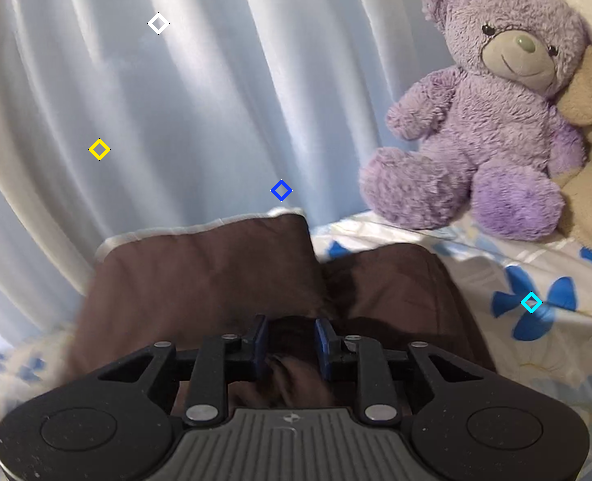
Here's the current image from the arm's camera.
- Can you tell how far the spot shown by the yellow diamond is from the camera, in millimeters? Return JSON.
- {"result_mm": 378}
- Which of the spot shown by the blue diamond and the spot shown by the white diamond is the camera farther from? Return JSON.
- {"result": "spot shown by the blue diamond"}
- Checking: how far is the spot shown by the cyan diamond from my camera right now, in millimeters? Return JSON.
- {"result_mm": 201}
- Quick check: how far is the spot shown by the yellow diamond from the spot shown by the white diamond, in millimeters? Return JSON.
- {"result_mm": 208}
